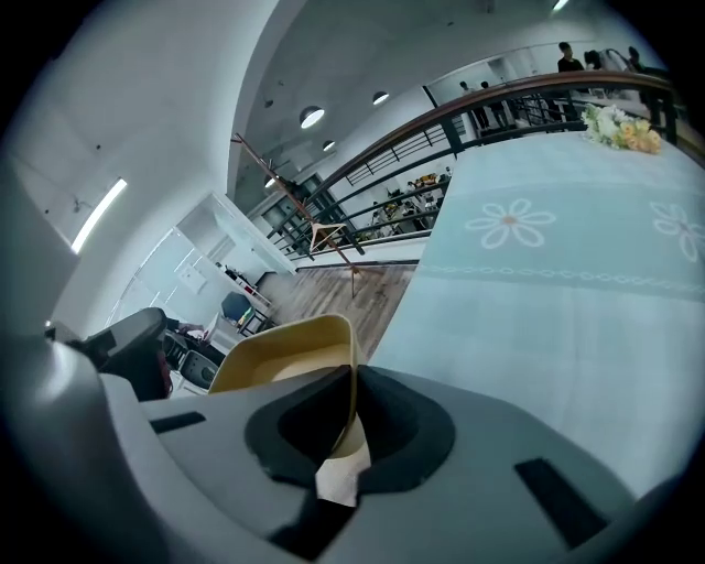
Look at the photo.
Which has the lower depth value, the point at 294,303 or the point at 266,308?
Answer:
Between the point at 294,303 and the point at 266,308, the one more in the foreground is the point at 294,303.
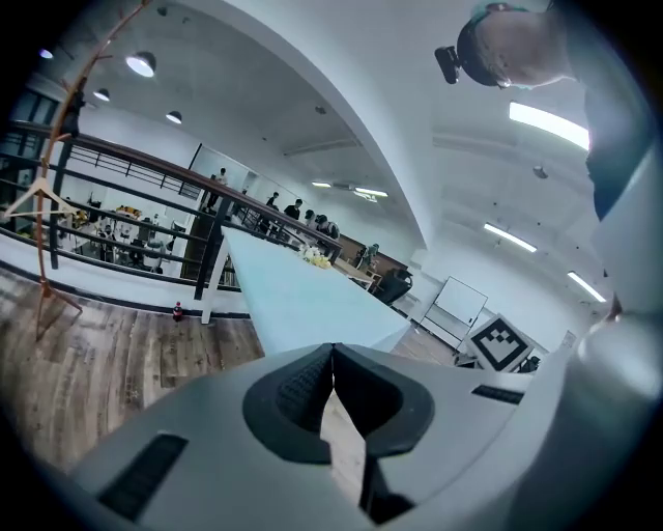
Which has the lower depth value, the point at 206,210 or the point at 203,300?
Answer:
Between the point at 206,210 and the point at 203,300, the one more in the foreground is the point at 203,300.
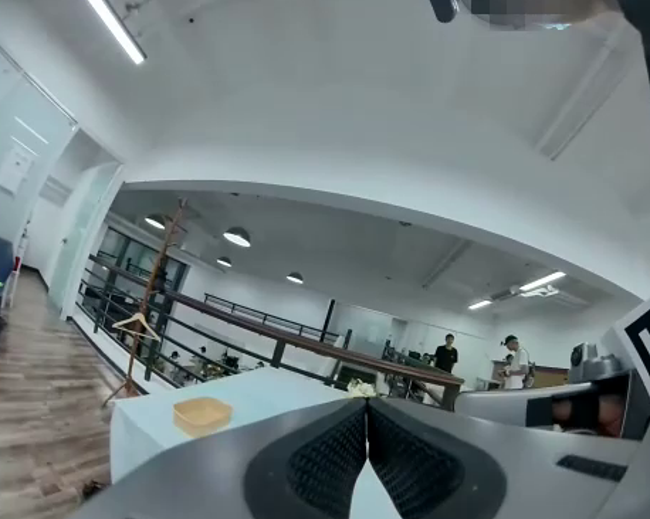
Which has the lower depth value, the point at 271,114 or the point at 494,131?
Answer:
Between the point at 271,114 and the point at 494,131, the one more in the foreground is the point at 494,131.
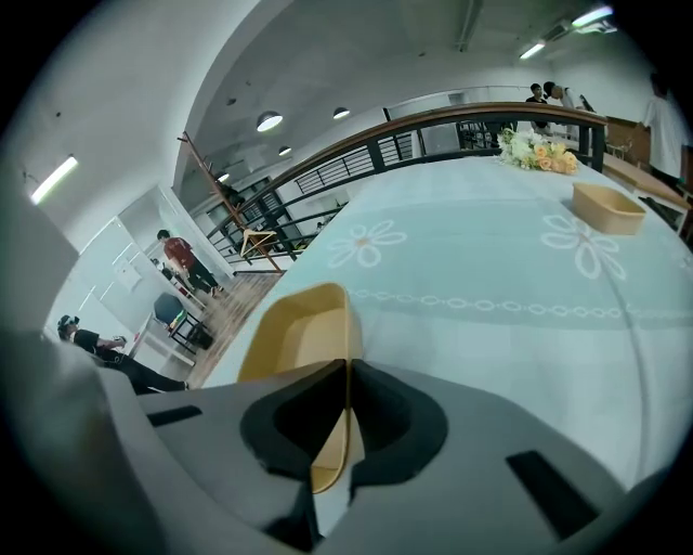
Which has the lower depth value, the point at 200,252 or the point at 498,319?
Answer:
Between the point at 200,252 and the point at 498,319, the one more in the foreground is the point at 498,319.
